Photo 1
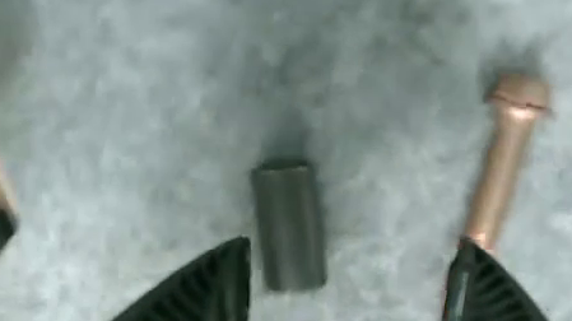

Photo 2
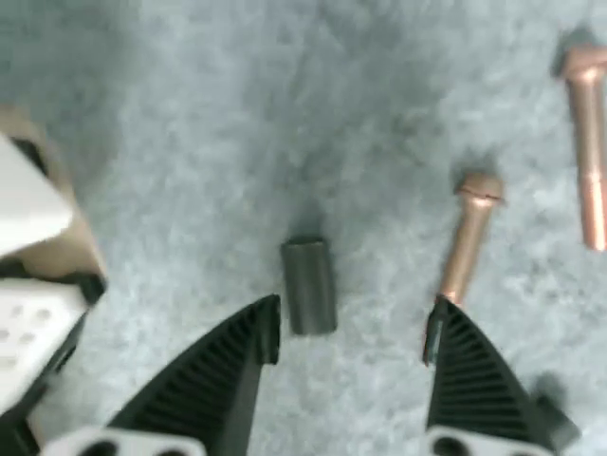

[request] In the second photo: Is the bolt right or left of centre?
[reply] Right
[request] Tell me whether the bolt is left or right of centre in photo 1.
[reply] Right
